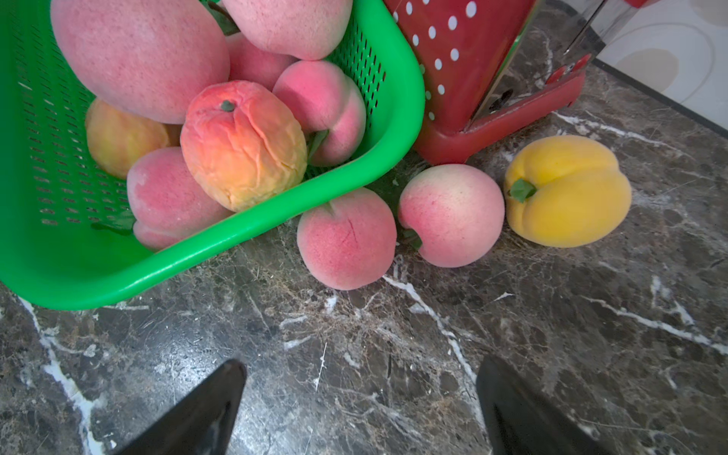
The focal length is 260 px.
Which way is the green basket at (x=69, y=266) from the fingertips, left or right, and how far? Something like 168 mm left.
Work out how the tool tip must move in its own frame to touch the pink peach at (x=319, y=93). 32 mm left, 85 mm up and 135 mm forward to reach the pink peach at (x=319, y=93).
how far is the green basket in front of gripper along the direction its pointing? That'd be 56 mm.
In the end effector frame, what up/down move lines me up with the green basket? 4 mm up.
